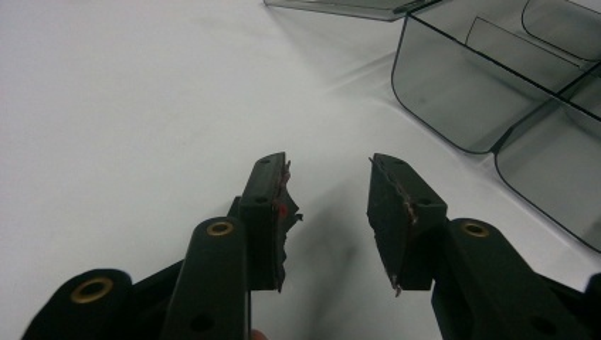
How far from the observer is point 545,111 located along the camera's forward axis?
10.2 cm

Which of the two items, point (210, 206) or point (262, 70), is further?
point (262, 70)

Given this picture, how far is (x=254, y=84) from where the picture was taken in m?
0.171

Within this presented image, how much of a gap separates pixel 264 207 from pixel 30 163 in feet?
0.434

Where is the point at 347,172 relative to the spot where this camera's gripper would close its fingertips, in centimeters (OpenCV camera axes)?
(1.1, -0.1, 2.5)

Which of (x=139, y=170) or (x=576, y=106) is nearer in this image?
(x=576, y=106)

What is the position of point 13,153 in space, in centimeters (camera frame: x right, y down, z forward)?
(-13.4, -0.8, 14.2)

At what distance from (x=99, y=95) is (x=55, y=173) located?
2.03 inches

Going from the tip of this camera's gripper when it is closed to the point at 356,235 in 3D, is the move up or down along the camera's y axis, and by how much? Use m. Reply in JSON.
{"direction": "down", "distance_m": 0.023}

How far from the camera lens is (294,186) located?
0.132m

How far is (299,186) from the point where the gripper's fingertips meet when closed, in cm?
2.4

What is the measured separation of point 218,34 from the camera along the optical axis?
0.201 meters

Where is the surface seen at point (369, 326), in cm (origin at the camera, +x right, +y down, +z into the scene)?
(2.2, 5.1, 10.0)

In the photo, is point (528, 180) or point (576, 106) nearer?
point (576, 106)

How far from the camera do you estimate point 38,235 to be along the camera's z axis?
118 mm

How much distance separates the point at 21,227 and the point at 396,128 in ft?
0.545

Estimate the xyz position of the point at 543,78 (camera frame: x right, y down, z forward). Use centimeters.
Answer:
(13.8, -5.2, 17.3)

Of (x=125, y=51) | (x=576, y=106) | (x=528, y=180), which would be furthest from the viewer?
(x=125, y=51)

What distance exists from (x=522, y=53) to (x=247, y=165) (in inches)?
7.15

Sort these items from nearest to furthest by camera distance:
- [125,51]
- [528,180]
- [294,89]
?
[528,180]
[294,89]
[125,51]

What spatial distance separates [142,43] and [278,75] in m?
0.095

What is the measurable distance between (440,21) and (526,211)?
0.095 meters

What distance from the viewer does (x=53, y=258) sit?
11.3 cm

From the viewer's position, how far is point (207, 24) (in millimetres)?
208

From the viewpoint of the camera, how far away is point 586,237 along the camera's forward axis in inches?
4.46

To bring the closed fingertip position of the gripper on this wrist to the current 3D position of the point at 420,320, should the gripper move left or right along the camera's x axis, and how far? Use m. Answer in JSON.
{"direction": "right", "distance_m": 0.030}

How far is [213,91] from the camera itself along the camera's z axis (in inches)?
6.62
